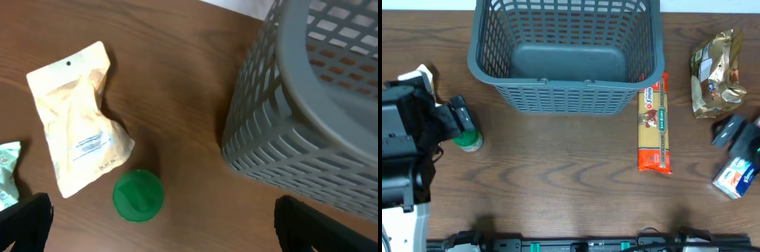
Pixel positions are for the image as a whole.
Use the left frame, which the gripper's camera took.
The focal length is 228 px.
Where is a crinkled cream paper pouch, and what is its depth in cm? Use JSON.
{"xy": [79, 119], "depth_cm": 36.1}
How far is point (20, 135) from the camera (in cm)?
37.6
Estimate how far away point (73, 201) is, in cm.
35.2
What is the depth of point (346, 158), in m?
0.17
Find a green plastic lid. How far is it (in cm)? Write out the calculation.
Location: (138, 196)
Edges: (138, 169), (138, 222)
Span in pixels = 222 − 169 = 53 px
Real span ≈ 6.4 cm
Distance = focal length × real span / span in pixels = 228 × 6.4 / 53 = 27.5 cm
